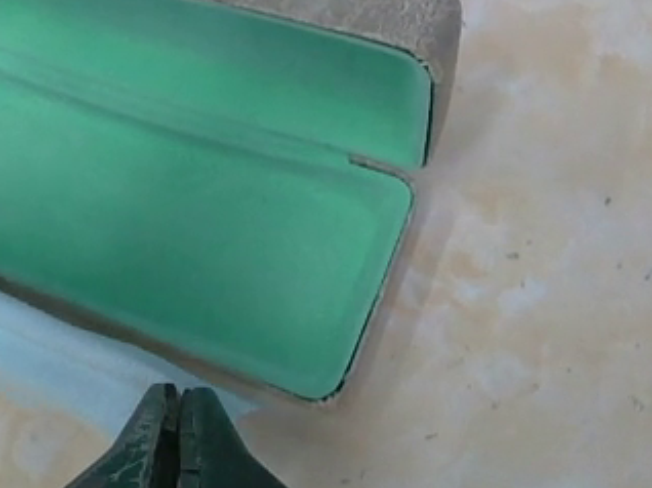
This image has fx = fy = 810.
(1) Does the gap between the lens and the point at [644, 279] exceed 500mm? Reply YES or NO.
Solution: NO
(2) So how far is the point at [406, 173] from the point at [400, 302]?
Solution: ~35mm
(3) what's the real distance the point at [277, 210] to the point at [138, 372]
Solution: ~83mm
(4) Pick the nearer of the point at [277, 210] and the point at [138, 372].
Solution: the point at [138, 372]
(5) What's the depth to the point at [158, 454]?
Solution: ~105mm
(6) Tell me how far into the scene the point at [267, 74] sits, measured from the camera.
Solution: ~200mm
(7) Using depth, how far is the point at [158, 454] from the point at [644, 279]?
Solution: ~158mm
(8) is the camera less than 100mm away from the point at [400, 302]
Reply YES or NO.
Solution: NO
